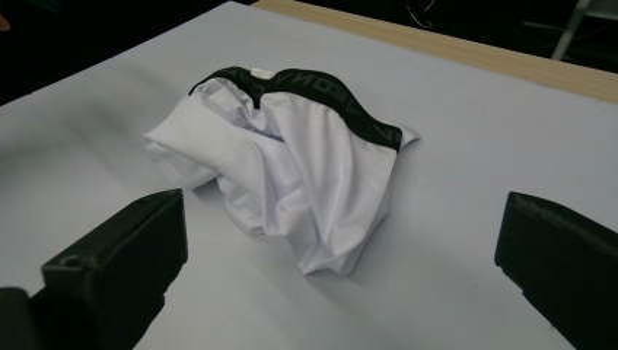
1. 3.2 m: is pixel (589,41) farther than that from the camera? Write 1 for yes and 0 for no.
0
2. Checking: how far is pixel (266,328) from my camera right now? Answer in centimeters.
About 20.3 cm
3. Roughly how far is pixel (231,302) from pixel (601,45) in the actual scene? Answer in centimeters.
About 202.7 cm
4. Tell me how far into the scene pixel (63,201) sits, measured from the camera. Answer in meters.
About 0.309 m
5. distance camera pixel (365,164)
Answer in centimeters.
About 24.7 cm
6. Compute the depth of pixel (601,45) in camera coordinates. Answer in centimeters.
About 148.0 cm
